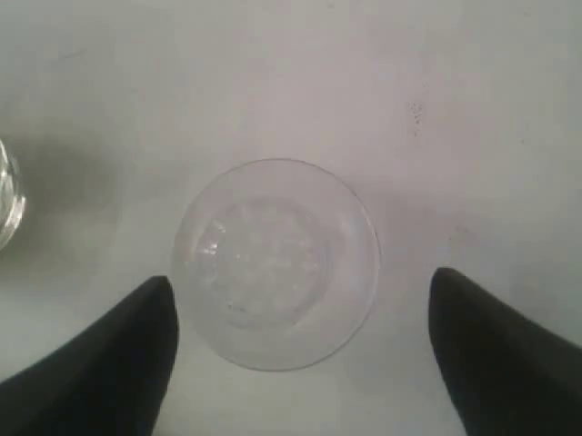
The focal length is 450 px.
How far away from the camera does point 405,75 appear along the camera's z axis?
0.707 feet

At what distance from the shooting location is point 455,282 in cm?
10.6

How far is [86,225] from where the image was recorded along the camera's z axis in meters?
0.213

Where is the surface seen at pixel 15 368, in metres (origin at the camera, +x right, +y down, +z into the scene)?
(-0.123, 0.077, 0.203)

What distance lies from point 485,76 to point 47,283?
0.226 metres

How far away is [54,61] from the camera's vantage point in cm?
22.9

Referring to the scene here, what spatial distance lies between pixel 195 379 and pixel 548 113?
19.9cm

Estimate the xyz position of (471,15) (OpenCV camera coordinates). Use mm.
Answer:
(87, -87, 218)

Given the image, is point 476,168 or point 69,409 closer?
point 69,409

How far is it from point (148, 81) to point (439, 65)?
14.2cm

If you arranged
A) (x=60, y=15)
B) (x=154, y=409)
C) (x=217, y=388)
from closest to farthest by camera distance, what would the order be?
(x=154, y=409) < (x=217, y=388) < (x=60, y=15)

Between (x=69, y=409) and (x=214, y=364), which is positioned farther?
(x=214, y=364)

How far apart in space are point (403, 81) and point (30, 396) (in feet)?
0.636

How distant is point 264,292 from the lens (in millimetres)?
202

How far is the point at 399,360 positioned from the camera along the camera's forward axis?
0.193m

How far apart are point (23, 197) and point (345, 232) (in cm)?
15.2

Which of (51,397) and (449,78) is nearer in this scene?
(51,397)

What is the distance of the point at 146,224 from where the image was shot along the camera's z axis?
0.694 ft

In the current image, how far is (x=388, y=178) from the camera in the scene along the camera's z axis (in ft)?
0.681

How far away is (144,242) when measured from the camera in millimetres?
210

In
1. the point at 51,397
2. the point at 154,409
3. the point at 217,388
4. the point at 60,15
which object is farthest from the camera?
the point at 60,15

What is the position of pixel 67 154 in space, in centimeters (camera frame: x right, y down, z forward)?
(-10.8, -2.0, 22.0)

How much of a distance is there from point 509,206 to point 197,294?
0.145 m
